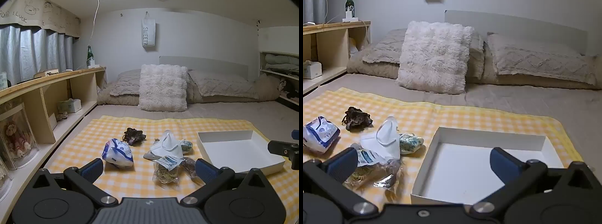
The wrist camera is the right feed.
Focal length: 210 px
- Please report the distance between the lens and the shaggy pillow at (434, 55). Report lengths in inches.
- It's 38.1 in away.
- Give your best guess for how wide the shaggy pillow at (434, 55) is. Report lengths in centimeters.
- Something like 34.3 cm.
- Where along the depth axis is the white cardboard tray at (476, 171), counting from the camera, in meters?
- The depth is 0.450 m.
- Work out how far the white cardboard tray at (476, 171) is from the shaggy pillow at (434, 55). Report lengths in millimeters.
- My estimate is 644 mm.
